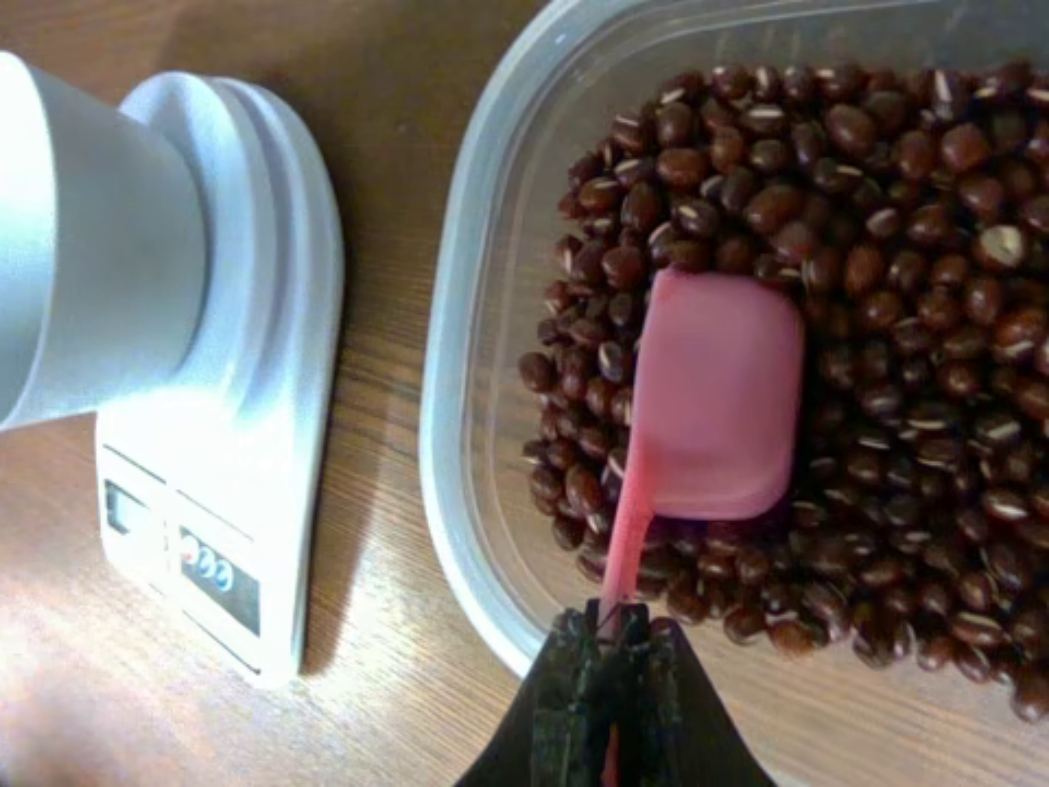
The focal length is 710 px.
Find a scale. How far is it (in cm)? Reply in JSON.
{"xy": [208, 436], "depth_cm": 26.0}
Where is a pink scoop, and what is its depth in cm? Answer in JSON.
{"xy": [709, 468], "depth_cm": 10.3}
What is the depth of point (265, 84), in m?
0.296
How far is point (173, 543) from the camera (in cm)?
29.7
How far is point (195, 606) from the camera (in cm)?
29.1
